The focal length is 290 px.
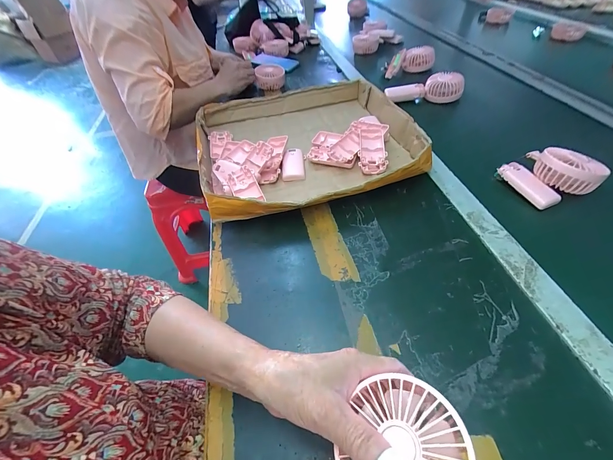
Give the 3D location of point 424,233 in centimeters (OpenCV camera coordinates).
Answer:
(18.1, 0.5, 43.8)

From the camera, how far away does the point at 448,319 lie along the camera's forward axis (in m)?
0.34

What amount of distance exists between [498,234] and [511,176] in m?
0.13

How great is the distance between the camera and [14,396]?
0.523 ft

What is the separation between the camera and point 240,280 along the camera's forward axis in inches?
16.12

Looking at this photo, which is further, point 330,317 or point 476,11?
point 476,11

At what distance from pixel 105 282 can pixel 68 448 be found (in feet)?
0.47

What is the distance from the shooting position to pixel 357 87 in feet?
2.40

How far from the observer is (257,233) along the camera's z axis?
1.552 ft

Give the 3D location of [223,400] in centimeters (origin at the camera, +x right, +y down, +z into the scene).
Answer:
(-8.9, 18.4, 30.8)

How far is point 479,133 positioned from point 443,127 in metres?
0.08

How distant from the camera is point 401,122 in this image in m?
0.60

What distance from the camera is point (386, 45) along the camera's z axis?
3.534 ft

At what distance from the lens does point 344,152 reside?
0.56 meters

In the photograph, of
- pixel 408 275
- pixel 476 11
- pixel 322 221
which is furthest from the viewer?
pixel 476 11

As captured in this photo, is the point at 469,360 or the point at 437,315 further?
the point at 437,315

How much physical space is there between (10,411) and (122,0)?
2.375ft

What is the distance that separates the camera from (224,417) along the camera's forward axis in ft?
0.98

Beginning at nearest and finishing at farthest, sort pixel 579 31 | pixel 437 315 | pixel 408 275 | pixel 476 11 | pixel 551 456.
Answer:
pixel 551 456 < pixel 437 315 < pixel 408 275 < pixel 579 31 < pixel 476 11

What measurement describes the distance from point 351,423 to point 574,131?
806 millimetres

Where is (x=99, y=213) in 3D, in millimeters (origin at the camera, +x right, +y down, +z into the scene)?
(-1390, -108, 1919)

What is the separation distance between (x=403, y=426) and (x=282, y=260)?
0.898ft

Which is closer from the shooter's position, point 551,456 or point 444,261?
point 551,456
